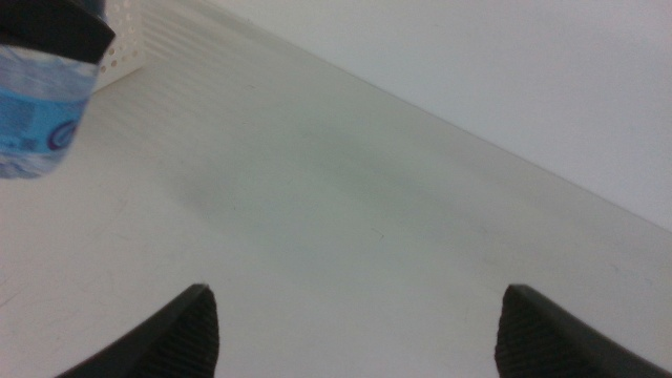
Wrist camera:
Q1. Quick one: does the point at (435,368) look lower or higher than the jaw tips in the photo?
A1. Lower.

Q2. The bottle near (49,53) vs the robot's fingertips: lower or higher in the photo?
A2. Higher.

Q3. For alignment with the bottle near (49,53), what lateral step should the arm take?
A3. Left 14.6 cm.

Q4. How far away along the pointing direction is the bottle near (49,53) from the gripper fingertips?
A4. 13.9 cm.

